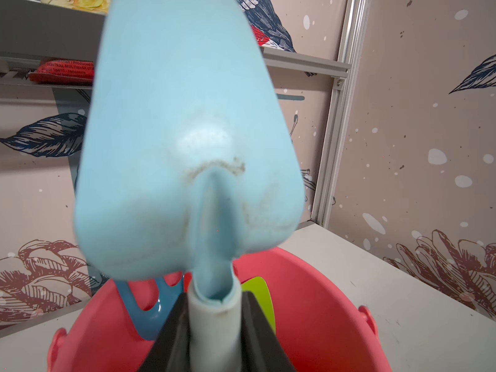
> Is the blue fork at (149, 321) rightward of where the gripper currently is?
Nope
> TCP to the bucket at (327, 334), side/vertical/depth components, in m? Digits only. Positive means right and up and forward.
0.090, -0.092, 0.037
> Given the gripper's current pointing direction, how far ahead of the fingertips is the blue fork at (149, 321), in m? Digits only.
0.052
